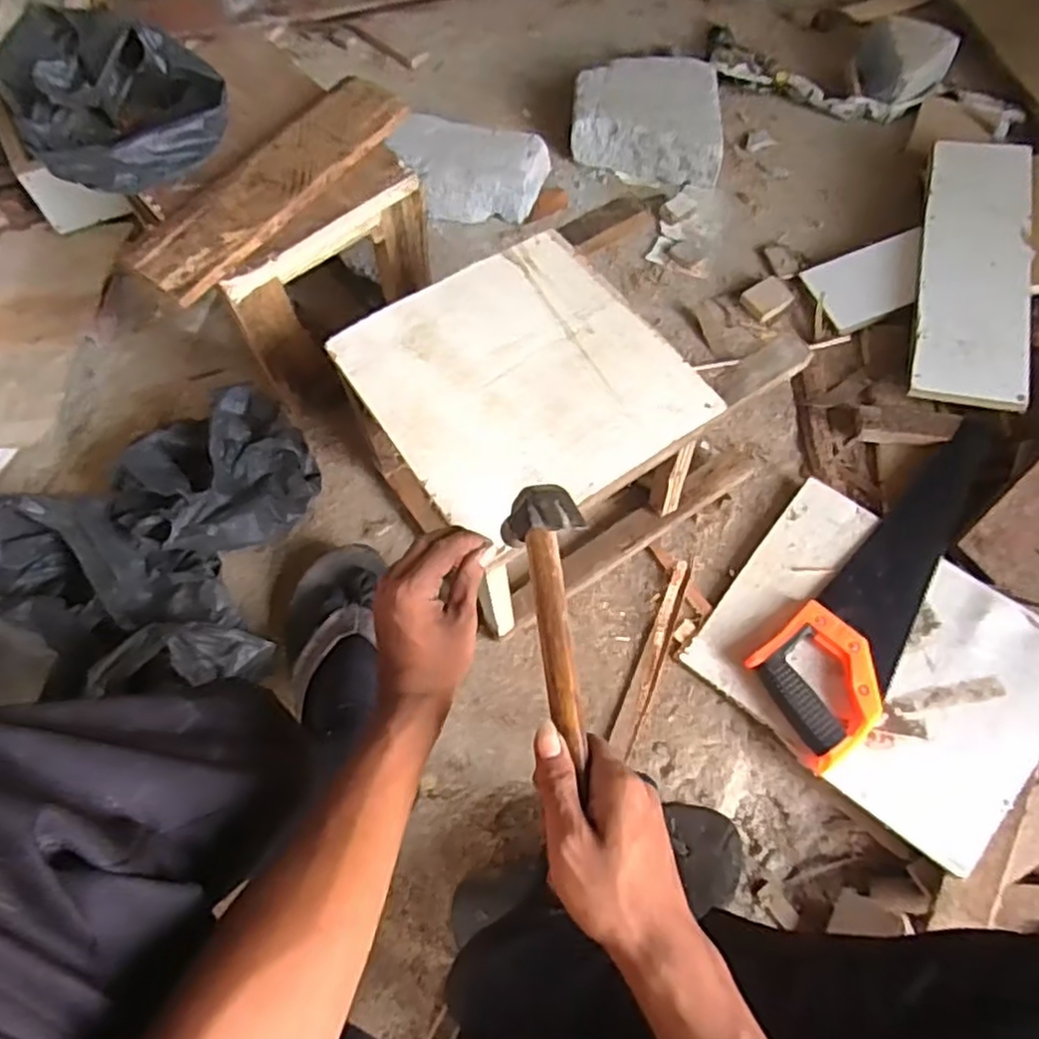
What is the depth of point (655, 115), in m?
0.953
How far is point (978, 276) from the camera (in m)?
0.864
